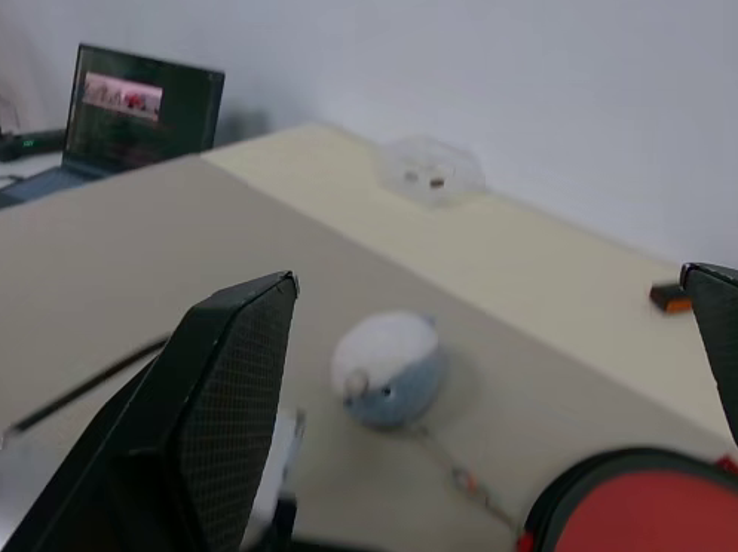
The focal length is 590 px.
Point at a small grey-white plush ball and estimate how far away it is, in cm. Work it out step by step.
Pixel: (388, 370)
Edge pixels: (367, 317), (410, 423)
Apparent size = √((410 − 367)² + (423 − 317)²) = 114 px
Physical size ≈ 7.6 cm
Depth = focal length × physical size / apparent size = 590 × 7.6 / 114 = 39.3 cm
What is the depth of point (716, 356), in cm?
9.5
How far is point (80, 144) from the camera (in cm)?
104.4
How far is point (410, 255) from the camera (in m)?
0.61
